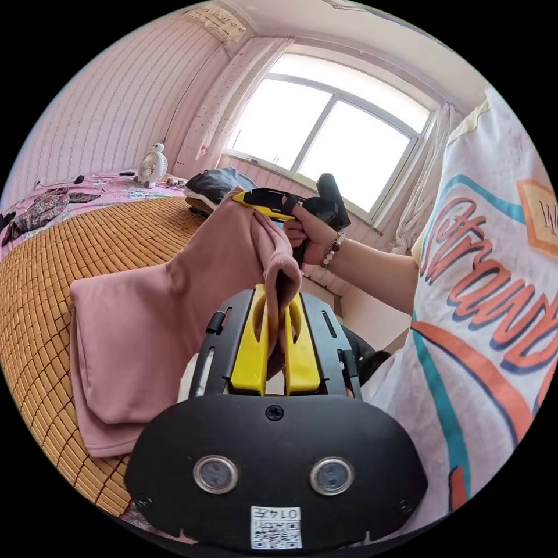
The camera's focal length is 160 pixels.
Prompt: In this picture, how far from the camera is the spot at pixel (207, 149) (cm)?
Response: 122.3 cm

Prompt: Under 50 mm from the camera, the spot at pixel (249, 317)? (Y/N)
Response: N

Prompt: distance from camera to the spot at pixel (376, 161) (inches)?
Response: 45.2 in

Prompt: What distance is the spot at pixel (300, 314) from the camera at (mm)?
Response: 94 mm

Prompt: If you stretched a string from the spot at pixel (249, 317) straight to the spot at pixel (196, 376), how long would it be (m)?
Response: 0.043 m

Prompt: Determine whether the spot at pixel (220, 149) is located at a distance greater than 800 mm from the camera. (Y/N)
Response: Y

